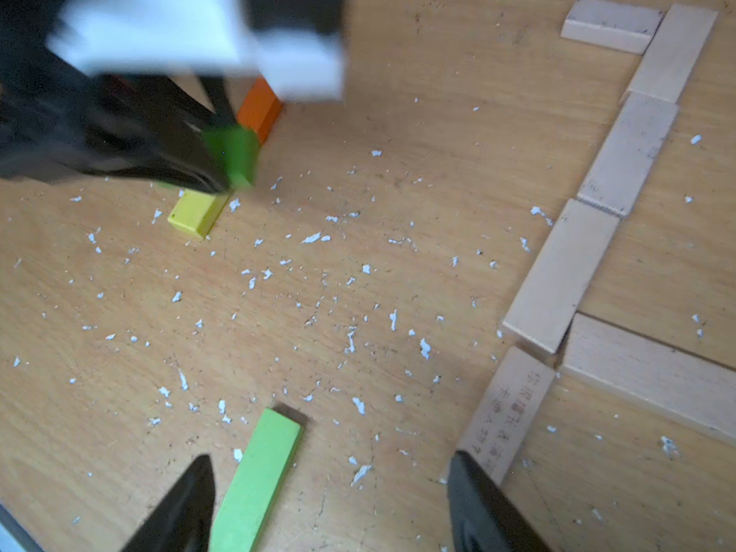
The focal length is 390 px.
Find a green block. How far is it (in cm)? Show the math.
Pixel: (267, 459)
Edges: (230, 486), (271, 504)
Size in the image = sqrt((271 - 230)^2 + (504 - 486)^2) = 45 px
Physical size: about 2.4 cm
Distance = focal length * physical size / size in the image = 390 * 2.4 / 45 = 20.8 cm
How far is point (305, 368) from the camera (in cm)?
24.1
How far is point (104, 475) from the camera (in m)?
0.238
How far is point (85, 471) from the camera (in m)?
0.242
